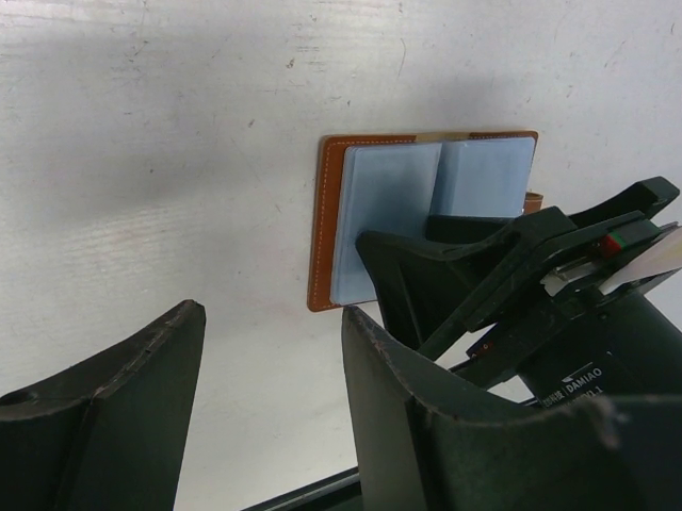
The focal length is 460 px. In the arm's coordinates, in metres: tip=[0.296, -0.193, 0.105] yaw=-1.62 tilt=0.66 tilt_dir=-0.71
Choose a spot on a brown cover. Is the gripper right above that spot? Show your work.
Brown cover: pixel (337, 143)
Spot straight below the gripper: (194, 229)
Error right in the picture ≈ 0.078 m
Error up in the picture ≈ 0.039 m
Picture right, in the arm's axes = (cos(yaw), sin(yaw)) = (cos(-1.62), sin(-1.62)) = (-0.049, -0.999)
Picture up, in the arm's axes = (-sin(yaw), cos(yaw)) = (0.999, -0.049)
Move = error right · picture right + error up · picture up = 0.078 · (-0.049, -0.999) + 0.039 · (0.999, -0.049) = (0.035, -0.080) m
Target = tip + move = (0.296, -0.193) + (0.035, -0.080) = (0.331, -0.273) m
Length of the move = √(0.035² + (-0.080)²) = 0.087 m
Lined up (within 0.02 m)? 0.087 ≥ 0.02, so no
